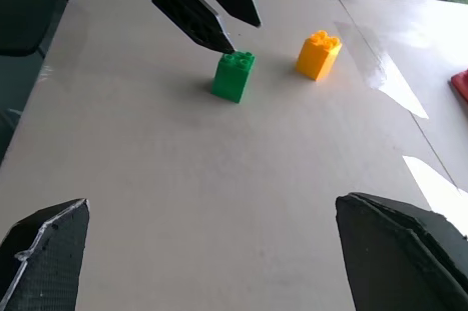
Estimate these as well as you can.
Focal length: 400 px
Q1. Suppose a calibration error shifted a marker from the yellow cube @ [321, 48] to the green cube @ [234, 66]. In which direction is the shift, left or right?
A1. Left

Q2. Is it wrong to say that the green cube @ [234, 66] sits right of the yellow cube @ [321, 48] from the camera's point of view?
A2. Yes

